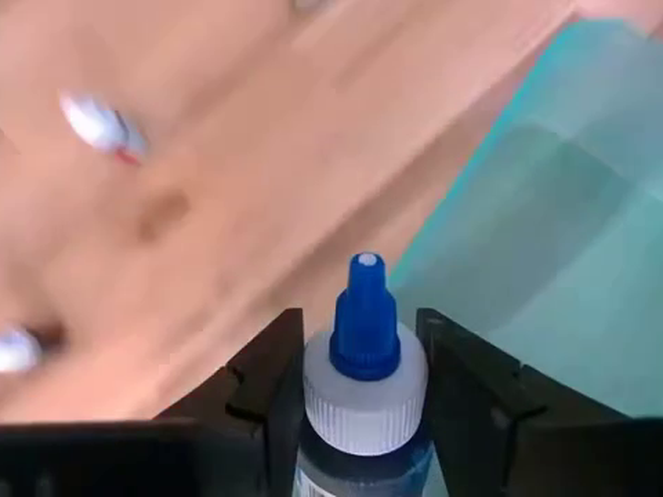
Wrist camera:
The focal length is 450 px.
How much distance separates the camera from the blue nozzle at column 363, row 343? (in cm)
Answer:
That's 8.4 centimeters.
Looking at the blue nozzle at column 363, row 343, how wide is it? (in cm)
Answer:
Looks like 1.2 centimeters.
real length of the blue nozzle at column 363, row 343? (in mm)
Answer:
My estimate is 24 millimeters.
